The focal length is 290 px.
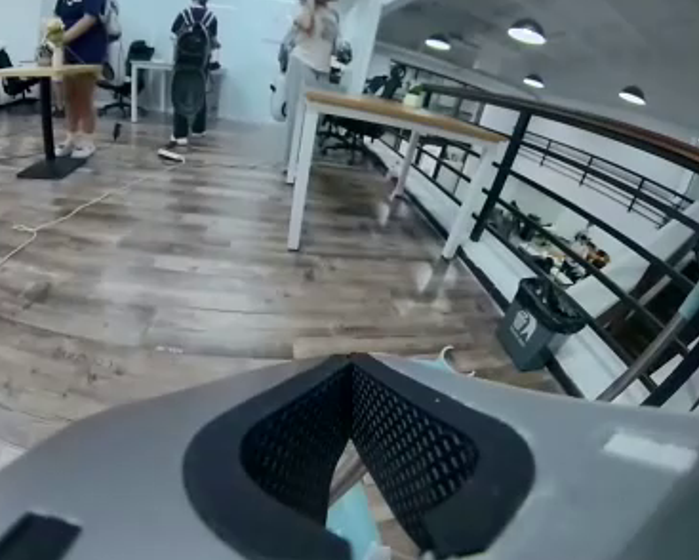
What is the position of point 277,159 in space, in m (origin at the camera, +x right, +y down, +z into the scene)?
(-0.693, -1.118, 2.495)

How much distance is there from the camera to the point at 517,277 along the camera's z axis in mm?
1532

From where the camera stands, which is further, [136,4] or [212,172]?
[136,4]

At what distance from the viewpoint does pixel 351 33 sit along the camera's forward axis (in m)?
3.36

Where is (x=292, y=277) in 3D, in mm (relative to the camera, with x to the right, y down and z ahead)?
(-251, -8, 1273)

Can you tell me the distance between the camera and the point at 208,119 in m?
3.37

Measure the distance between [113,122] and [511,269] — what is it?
13.971 feet

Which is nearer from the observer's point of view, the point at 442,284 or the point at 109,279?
the point at 109,279

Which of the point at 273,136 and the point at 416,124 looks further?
the point at 273,136

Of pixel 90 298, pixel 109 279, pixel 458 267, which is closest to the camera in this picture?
pixel 90 298

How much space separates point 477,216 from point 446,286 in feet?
1.89

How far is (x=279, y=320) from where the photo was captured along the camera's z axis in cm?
106.5

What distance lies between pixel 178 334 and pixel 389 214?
155.2cm

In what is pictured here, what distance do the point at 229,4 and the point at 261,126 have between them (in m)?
1.89

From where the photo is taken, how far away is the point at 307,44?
1.68 meters

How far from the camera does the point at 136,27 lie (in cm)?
251.0

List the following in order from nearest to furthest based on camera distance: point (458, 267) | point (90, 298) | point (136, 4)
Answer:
point (90, 298)
point (458, 267)
point (136, 4)

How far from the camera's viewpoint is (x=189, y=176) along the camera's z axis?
1.83 metres

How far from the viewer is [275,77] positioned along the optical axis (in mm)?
3441

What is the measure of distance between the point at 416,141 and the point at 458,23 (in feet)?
18.65

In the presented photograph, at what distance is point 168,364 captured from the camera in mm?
816

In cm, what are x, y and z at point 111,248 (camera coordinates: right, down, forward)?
(-107.5, -8.8, 109.4)

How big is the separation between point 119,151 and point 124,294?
6.128ft
